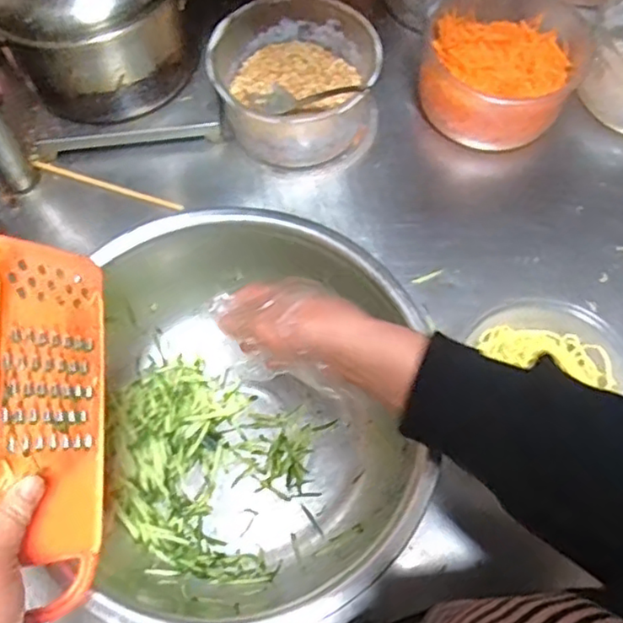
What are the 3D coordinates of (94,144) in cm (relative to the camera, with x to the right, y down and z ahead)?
(-25.2, -19.4, 71.9)

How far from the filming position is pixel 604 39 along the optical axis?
26.40 inches

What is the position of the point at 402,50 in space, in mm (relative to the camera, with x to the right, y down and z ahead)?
(112, -321, 766)

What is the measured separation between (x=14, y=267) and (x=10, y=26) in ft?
1.03

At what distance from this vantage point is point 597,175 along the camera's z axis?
71.8 centimetres

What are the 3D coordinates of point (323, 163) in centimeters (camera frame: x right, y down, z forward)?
(1.3, -16.8, 70.4)

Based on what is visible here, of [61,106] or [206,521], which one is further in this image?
[61,106]

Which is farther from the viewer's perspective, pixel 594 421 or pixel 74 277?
pixel 74 277

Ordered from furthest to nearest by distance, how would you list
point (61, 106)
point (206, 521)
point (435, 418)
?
point (61, 106)
point (206, 521)
point (435, 418)

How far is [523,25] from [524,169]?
6.35 inches

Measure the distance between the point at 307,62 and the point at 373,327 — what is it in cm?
44.3

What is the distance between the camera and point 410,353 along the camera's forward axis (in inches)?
15.55

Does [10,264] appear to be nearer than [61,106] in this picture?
Yes

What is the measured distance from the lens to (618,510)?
1.176ft

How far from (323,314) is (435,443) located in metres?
0.12

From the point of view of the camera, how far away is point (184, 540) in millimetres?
540

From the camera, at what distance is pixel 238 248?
1.953ft

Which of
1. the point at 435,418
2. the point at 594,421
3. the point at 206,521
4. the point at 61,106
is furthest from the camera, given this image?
the point at 61,106

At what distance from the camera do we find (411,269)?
2.160 ft

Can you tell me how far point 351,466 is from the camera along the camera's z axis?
22.49 inches

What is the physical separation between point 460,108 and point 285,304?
0.38 metres

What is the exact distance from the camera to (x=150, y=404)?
0.58 m

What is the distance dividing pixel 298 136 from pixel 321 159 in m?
0.05
